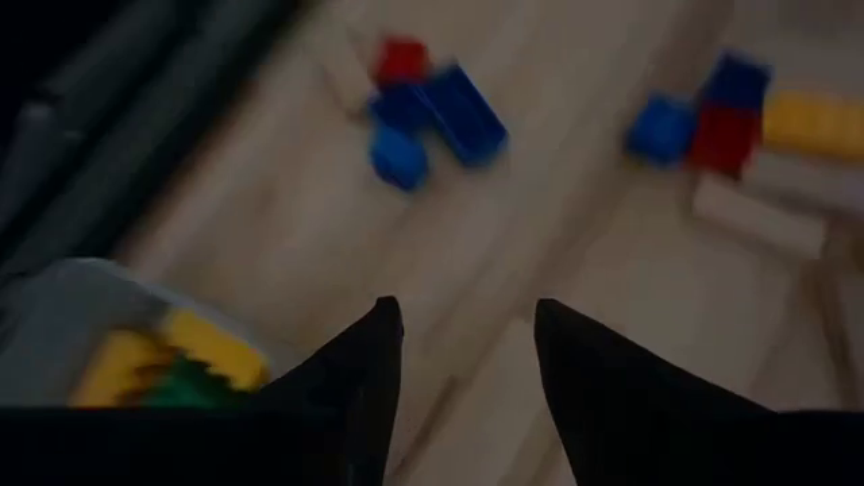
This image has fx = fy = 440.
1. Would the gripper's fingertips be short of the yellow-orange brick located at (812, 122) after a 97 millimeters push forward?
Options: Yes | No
Yes
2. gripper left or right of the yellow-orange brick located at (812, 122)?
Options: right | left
left
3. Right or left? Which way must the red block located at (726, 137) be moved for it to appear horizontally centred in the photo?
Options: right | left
left
